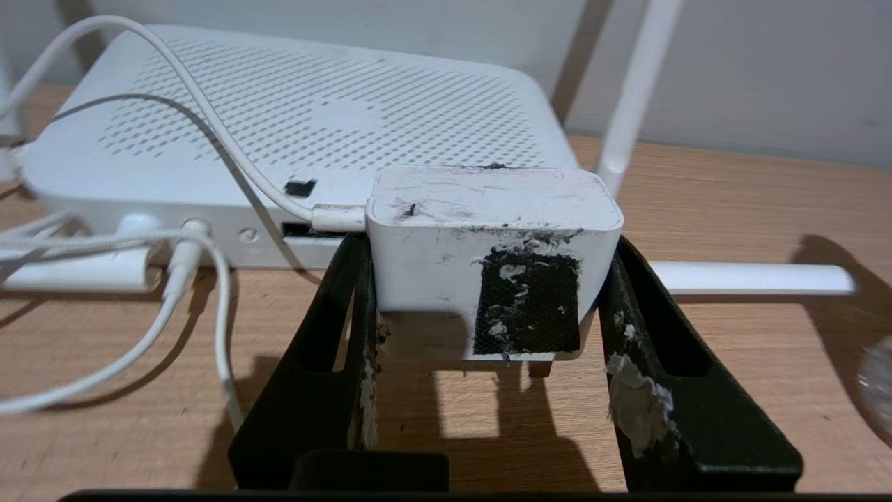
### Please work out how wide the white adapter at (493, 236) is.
approximately 55 mm

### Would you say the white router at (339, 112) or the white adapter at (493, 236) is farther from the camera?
the white router

